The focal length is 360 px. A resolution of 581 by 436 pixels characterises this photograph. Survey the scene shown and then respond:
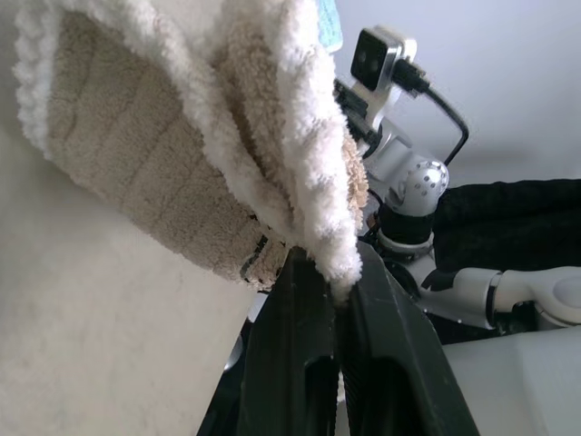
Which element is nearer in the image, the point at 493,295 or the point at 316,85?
the point at 316,85

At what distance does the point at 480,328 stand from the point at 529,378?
0.274 ft

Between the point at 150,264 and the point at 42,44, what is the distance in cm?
12.6

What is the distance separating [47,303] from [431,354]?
0.155 meters

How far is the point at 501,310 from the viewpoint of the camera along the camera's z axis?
1.149 ft

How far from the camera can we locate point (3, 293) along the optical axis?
0.134 metres

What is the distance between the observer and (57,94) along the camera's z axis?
0.114 metres

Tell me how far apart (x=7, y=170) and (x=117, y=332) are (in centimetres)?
8.9

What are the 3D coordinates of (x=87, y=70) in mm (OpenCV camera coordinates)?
(-62, -46, 108)

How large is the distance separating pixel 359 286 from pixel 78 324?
5.79 inches

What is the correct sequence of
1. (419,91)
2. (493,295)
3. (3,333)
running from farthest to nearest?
(493,295), (419,91), (3,333)

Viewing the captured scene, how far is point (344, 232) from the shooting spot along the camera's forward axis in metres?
0.066

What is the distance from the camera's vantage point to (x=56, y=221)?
0.515ft

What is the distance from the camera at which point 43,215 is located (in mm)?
151

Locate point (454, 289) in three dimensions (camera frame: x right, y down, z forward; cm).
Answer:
(17.3, 7.2, 37.6)

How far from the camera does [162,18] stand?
0.071 m

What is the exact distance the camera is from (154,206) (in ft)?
0.390

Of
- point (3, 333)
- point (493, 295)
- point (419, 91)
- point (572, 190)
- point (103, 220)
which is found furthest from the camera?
point (572, 190)

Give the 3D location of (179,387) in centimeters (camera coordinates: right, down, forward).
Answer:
(-6.5, 9.7, 20.8)

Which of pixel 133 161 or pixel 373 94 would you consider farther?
pixel 373 94

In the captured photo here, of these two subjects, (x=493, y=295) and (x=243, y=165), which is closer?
(x=243, y=165)

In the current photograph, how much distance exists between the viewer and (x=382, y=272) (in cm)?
7.1
